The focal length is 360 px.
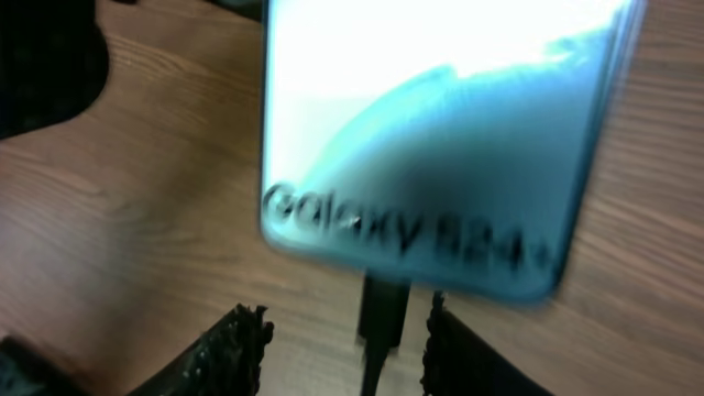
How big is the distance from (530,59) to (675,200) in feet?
0.879

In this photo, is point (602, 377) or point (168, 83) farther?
point (168, 83)

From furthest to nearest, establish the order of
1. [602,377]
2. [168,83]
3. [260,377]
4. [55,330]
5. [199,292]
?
[55,330] → [168,83] → [199,292] → [260,377] → [602,377]

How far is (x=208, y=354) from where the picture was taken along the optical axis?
6.7 cm

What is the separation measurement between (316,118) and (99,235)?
401mm

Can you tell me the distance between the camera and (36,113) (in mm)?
145

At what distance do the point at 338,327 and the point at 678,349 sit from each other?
0.801ft

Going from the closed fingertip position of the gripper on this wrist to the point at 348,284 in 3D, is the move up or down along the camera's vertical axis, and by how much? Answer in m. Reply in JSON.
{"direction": "down", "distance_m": 0.041}

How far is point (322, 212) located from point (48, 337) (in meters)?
0.476

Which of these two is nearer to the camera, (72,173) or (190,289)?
(190,289)

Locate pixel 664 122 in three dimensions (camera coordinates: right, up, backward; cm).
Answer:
(22.5, 5.2, -25.2)

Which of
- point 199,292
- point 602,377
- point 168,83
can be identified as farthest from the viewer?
point 168,83

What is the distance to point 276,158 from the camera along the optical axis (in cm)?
9.2

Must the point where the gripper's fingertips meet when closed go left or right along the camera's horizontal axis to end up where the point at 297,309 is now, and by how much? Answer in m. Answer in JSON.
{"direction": "left", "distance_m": 0.046}

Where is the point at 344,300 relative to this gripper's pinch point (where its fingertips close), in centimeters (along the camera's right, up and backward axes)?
(-0.3, -5.5, -21.3)

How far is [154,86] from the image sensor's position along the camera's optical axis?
374 mm

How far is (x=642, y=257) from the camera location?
25.1 cm

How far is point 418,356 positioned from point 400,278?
23.4 centimetres

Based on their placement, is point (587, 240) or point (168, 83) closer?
point (587, 240)

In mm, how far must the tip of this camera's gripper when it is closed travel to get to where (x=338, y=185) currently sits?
38

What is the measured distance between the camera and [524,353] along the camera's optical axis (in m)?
0.269

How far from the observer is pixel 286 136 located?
0.090m

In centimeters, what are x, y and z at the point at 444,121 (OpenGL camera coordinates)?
(2.0, 1.6, -7.5)

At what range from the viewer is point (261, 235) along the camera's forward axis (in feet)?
1.088

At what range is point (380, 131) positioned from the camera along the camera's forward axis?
8.1 centimetres

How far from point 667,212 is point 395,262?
0.877 ft

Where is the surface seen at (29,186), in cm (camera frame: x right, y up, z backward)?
(-37.6, 1.2, -41.5)
